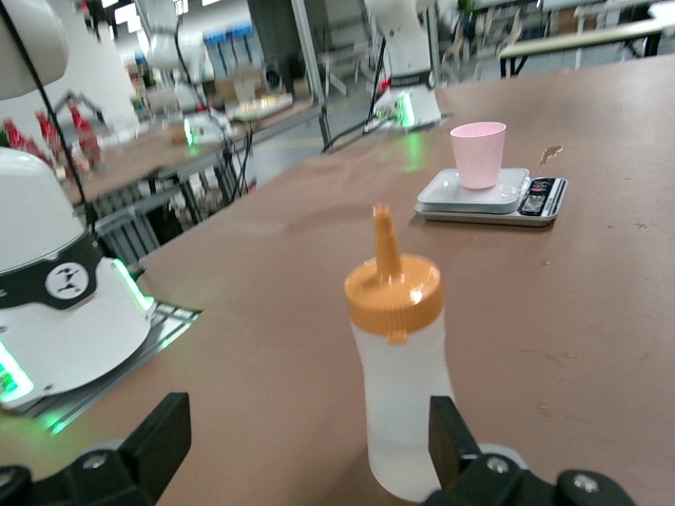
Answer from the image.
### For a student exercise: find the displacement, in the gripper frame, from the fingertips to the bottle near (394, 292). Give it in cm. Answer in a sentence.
Seen from the gripper's frame, the fingertips reach the bottle near (394, 292) by moving 3.9 centimeters right, 3.5 centimeters up and 5.0 centimeters forward.

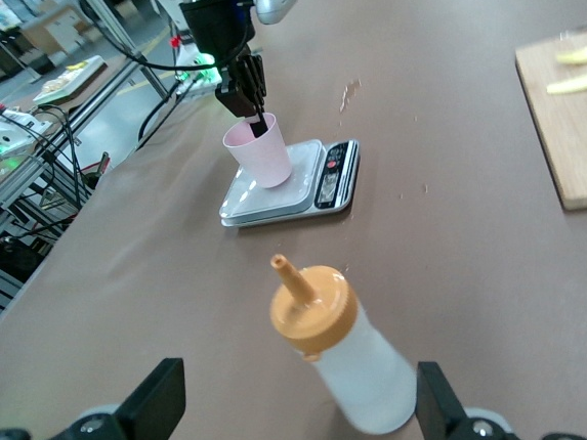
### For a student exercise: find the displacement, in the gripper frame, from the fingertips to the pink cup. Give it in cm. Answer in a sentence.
Seen from the gripper's frame, the fingertips reach the pink cup by moving 7.5 centimeters left, 10.8 centimeters up and 37.3 centimeters forward.

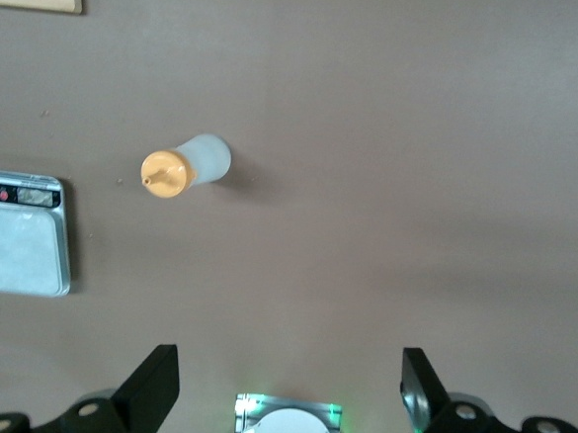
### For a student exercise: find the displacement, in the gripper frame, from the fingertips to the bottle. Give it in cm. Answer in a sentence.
Seen from the gripper's frame, the fingertips reach the bottle by moving 13.4 centimeters left, 9.2 centimeters up and 33.1 centimeters forward.

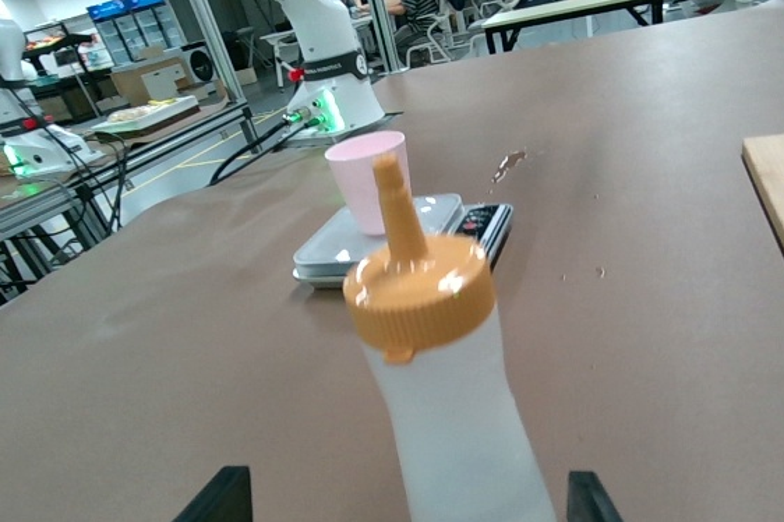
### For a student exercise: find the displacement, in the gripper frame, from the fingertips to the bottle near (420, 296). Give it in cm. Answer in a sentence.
Seen from the gripper's frame, the fingertips reach the bottle by moving 0.1 centimeters right, 5.4 centimeters up and 1.7 centimeters forward.

